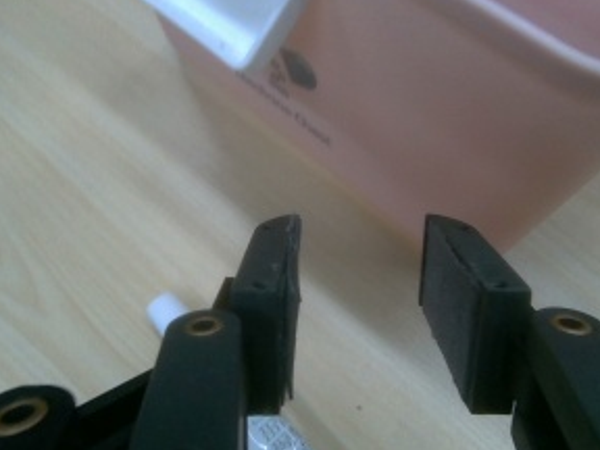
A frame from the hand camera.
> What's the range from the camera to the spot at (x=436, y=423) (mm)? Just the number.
174
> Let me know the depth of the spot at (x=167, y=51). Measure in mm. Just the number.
255
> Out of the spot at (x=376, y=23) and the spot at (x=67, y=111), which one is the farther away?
spot at (x=67, y=111)
